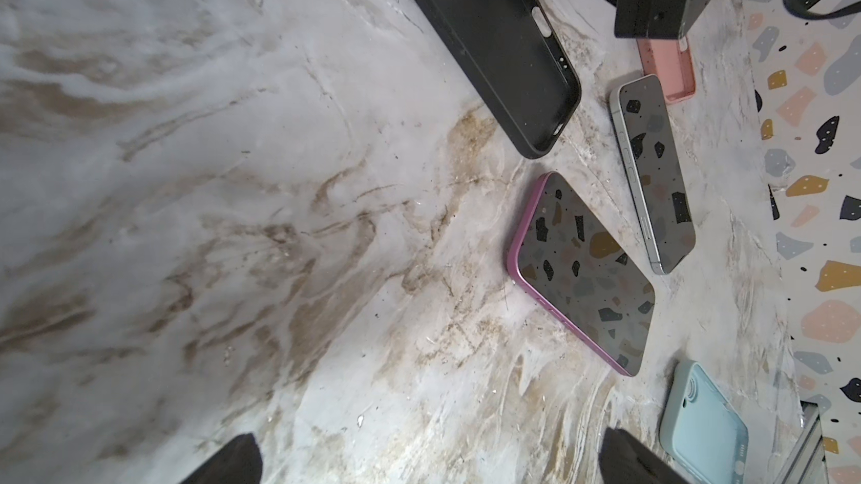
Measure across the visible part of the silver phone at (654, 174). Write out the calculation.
Actual size ≈ 14.4 cm
Edges: (632, 82), (676, 265)
Apparent size = sqrt((676 - 632)^2 + (265 - 82)^2) = 188 px
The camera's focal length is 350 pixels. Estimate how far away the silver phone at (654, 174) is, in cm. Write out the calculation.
Distance = focal length * actual size / apparent size = 350 * 14.4 / 188 = 26.8 cm
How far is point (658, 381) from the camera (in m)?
0.281
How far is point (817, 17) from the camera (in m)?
0.421
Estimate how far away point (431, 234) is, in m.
0.175
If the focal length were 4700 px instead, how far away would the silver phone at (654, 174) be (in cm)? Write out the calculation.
Distance = focal length * actual size / apparent size = 4700 * 14.4 / 188 = 360.0 cm
